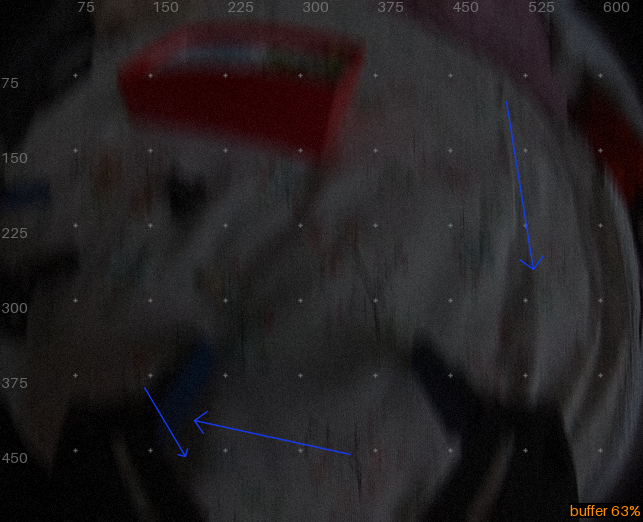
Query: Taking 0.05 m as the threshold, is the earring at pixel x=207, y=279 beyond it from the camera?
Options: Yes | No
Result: Yes
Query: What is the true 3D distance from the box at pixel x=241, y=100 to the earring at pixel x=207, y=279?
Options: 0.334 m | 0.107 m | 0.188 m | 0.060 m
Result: 0.107 m
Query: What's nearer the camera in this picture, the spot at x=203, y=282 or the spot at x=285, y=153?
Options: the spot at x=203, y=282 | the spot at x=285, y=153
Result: the spot at x=203, y=282
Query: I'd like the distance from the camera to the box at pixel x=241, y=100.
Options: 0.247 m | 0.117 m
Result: 0.117 m
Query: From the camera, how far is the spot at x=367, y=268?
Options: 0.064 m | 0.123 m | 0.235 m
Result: 0.123 m
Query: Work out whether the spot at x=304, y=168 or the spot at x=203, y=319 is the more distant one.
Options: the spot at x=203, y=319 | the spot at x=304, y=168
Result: the spot at x=304, y=168
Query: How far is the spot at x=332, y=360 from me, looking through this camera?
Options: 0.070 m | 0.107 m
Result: 0.107 m
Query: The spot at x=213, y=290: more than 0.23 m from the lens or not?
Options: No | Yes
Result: No
